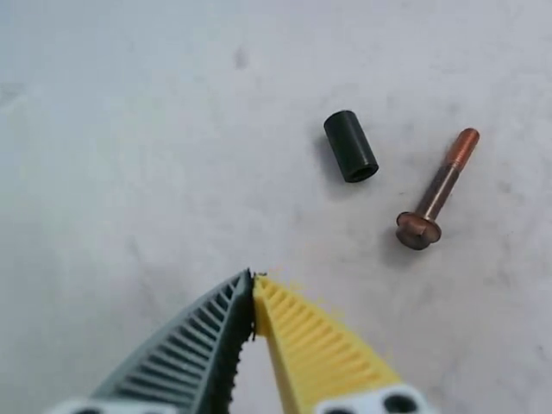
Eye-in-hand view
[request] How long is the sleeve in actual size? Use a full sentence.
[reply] The actual length of the sleeve is close to 3.8 cm.
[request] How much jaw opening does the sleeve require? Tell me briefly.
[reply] The breadth of the sleeve is about 1.8 cm.
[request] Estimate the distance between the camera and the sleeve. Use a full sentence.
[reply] The photo places the sleeve at a depth of 19.4 cm.
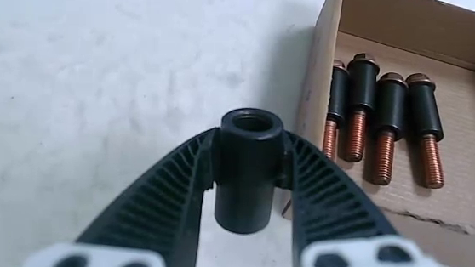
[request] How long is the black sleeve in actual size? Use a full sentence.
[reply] The actual length of the black sleeve is close to 4.4 cm.
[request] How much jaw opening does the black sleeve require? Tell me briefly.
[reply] The breadth of the black sleeve is about 2.3 cm.
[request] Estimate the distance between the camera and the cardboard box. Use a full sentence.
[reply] The photo places the cardboard box at a depth of 20.8 cm.
